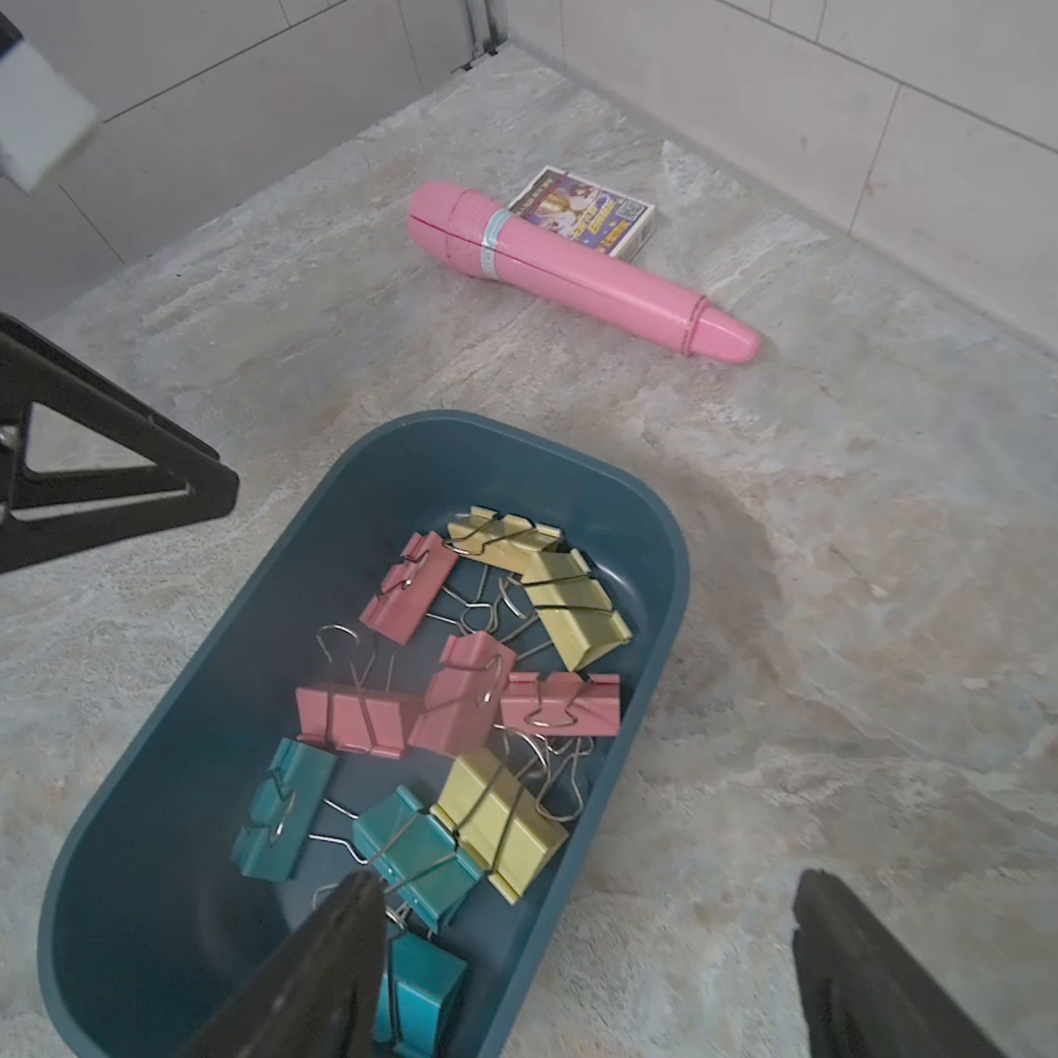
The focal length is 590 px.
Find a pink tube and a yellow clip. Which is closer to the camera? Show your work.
Pink tube: at (464, 229), depth ≈ 36.6 cm
Yellow clip: at (481, 787), depth ≈ 23.8 cm
Compare the depths: 23.8 < 36.6
Closer to the camera: yellow clip
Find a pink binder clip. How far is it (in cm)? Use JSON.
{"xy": [557, 703], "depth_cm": 25.3}
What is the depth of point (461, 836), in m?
0.247
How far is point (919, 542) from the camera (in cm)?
29.4
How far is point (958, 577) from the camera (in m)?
0.285
